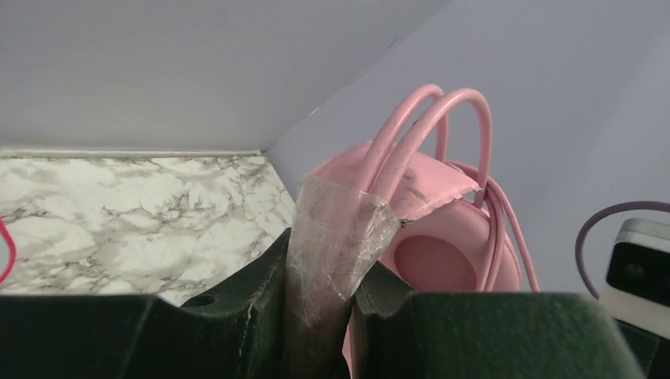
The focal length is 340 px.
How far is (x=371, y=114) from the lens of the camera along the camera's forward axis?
80.2 centimetres

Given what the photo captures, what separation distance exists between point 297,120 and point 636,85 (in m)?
0.68

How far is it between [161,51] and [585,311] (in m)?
0.47

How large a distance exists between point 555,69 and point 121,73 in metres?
0.72

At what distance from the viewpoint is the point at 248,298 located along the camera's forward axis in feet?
0.25

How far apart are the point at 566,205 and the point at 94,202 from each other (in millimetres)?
800

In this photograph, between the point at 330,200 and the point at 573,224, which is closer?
the point at 330,200

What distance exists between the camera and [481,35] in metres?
0.69

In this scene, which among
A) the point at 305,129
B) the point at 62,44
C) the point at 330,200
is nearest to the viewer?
the point at 330,200

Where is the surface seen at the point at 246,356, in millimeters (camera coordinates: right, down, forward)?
(-17, 31, 64)

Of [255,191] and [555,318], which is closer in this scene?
[555,318]

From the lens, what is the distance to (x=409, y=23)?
70.2 cm

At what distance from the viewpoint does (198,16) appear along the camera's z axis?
1.270ft

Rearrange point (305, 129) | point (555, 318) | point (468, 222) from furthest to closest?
point (305, 129), point (468, 222), point (555, 318)

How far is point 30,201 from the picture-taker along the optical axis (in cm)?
38.3

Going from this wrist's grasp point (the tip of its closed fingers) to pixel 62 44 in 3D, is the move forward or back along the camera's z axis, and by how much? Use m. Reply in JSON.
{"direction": "forward", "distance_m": 0.176}

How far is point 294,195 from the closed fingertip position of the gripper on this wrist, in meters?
0.75

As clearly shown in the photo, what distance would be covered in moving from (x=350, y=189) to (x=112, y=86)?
440mm

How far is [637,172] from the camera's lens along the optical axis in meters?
0.61

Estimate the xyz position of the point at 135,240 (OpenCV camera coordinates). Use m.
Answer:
(-0.275, 0.064, 0.460)

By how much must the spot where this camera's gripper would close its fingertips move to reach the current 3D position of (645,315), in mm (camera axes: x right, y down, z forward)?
(182, 51, 44)

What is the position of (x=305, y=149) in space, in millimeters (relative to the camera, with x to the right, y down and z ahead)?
(-84, -112, 877)

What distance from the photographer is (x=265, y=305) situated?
0.256ft

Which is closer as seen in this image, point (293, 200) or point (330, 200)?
point (330, 200)

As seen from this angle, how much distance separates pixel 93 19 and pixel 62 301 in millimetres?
393

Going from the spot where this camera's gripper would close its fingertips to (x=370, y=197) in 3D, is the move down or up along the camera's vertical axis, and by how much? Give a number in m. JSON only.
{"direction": "up", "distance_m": 0.018}

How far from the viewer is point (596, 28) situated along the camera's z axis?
24.24 inches
